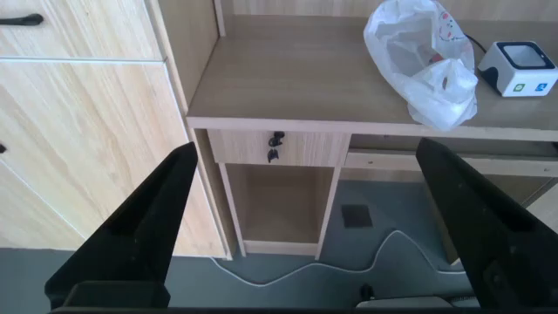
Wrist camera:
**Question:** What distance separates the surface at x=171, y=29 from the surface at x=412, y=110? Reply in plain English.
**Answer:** The distance separating the surface at x=171, y=29 and the surface at x=412, y=110 is roughly 40 cm.

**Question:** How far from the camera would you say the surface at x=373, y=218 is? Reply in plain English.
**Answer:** From where the picture was taken, the surface at x=373, y=218 is about 102 cm away.

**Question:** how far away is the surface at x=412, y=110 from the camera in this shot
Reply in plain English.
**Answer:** Relative to the camera, the surface at x=412, y=110 sits at a depth of 48 cm.

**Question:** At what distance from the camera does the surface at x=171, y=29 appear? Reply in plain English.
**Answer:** The z-distance from the camera to the surface at x=171, y=29 is 41 cm.

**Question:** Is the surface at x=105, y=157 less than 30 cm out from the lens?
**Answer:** no

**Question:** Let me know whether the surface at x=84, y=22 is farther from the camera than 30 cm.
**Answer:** yes

